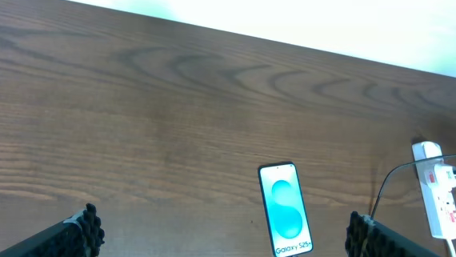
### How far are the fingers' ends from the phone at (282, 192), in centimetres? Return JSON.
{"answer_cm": 39.5}

